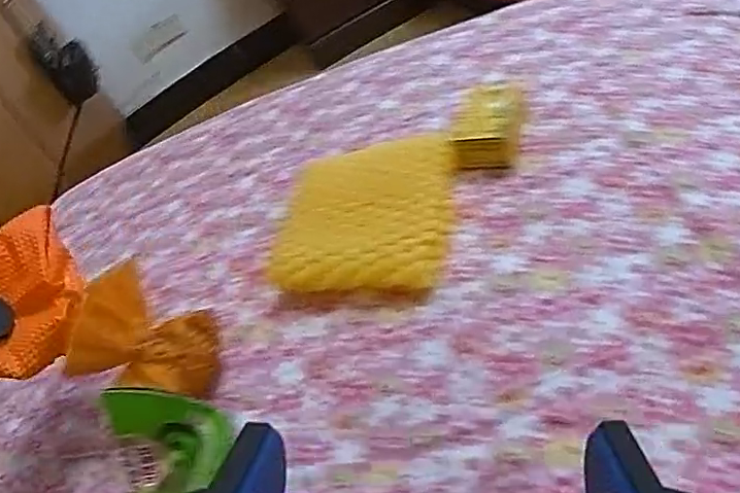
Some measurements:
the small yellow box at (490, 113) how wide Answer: Edge to edge, the small yellow box at (490, 113) spans 3.1 centimeters.
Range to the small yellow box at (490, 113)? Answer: The range from the camera to the small yellow box at (490, 113) is 28.0 centimeters.
